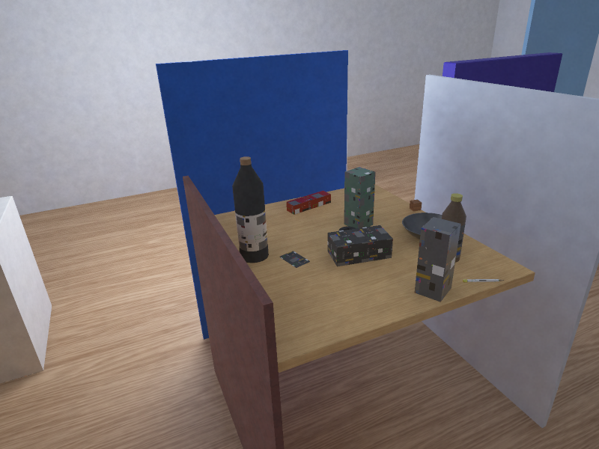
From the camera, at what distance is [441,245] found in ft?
3.283

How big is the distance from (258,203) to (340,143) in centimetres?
89.8

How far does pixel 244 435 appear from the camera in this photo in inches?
56.59

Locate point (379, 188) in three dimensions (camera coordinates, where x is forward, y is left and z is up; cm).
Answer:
(177.2, -33.8, 15.3)

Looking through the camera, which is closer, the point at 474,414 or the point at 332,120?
the point at 474,414

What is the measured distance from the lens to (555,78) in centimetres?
239.2

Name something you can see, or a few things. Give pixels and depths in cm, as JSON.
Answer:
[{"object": "box", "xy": [308, 202], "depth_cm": 158.4}, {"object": "card", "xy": [294, 259], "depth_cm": 127.3}]

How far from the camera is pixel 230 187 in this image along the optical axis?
1831mm

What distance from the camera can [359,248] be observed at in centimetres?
121.9

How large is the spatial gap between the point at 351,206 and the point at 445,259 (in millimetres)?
468

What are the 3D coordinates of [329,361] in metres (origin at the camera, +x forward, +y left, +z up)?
(1.923, -0.138, -0.626)

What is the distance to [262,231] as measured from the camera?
1.235 m

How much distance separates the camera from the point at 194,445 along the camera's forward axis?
1.567 meters

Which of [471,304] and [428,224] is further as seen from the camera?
[471,304]

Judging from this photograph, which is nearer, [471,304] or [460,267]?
[460,267]

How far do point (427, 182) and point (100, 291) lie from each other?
1.943 m

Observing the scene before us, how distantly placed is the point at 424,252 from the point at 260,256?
48.2cm

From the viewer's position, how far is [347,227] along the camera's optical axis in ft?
4.639
